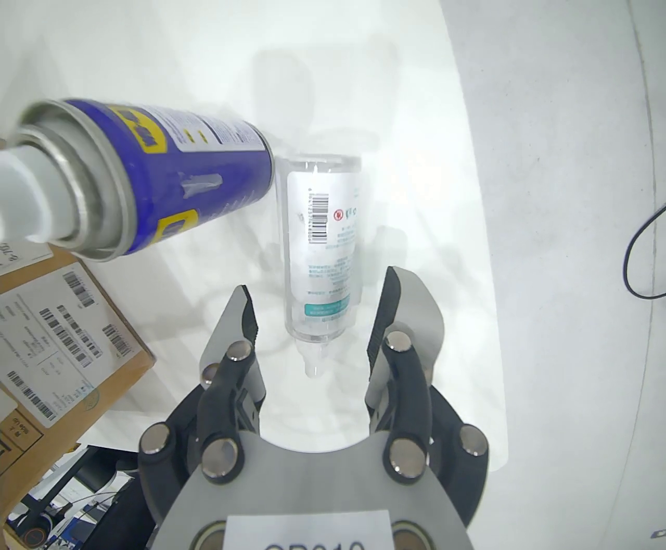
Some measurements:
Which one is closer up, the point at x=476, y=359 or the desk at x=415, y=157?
The desk at x=415, y=157.
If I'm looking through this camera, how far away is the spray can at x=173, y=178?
About 2.9 inches.
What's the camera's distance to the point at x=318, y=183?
About 4.2 inches.
